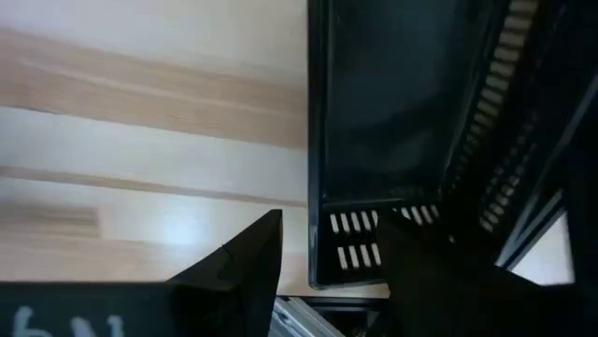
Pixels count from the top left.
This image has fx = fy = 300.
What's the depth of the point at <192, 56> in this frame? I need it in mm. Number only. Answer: 151
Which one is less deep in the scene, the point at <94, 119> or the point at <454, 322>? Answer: point at <454, 322>
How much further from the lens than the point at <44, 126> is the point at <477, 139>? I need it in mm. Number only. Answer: 28
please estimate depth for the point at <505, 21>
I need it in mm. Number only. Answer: 159
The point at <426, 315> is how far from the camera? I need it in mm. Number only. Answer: 73
